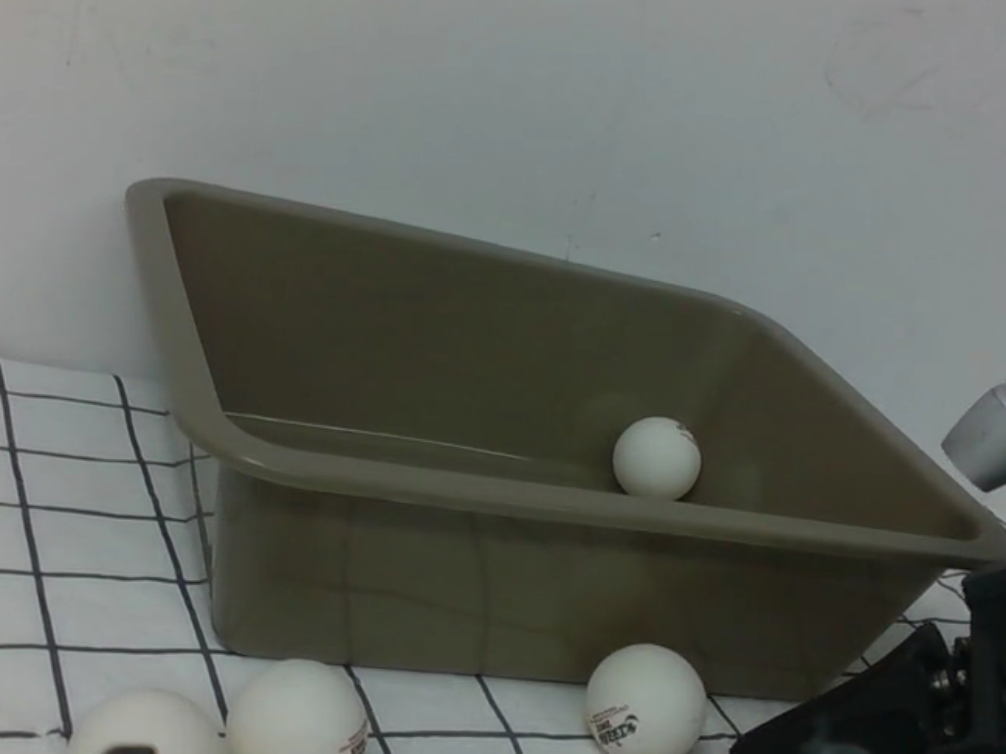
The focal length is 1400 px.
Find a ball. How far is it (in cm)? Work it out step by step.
Location: (644, 689)
Edges: (586, 705), (707, 705)
Apparent size = 707 - 586 = 121 px
Real size ≈ 3.9 cm
Distance from the camera = focal length · real size / apparent size = 1400 · 3.9 / 121 = 45.1 cm
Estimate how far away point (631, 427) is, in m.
0.625
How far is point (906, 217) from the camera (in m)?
0.648
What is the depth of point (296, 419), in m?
0.576
